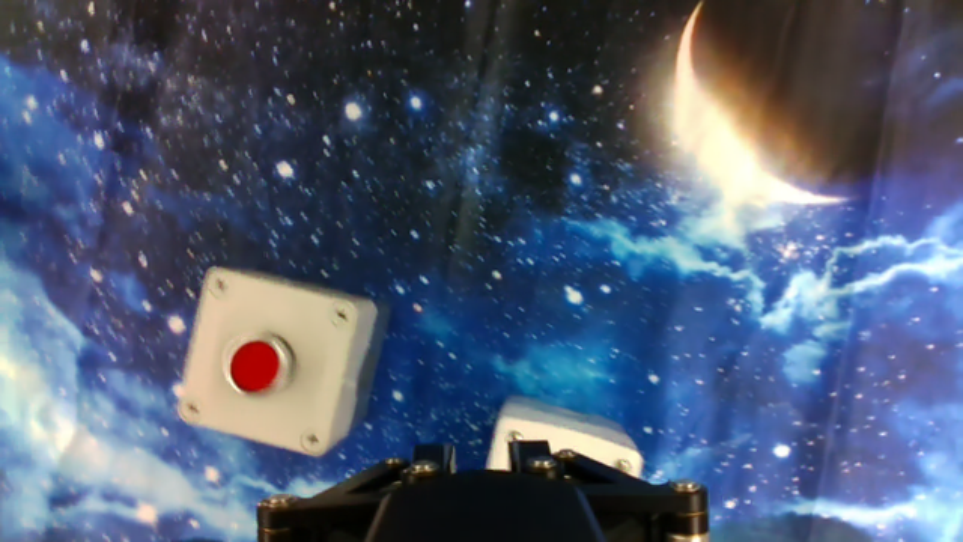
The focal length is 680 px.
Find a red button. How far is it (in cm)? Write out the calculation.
Pixel: (256, 362)
Edges: (230, 367), (280, 367)
Span in the image = 280 - 230 = 50 px
Physical span ~ 2.3 cm
Distance = focal length * physical span / span in the image = 680 * 2.3 / 50 = 31.3 cm
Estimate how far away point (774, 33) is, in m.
0.39
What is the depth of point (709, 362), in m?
0.39
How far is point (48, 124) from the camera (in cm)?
41.9
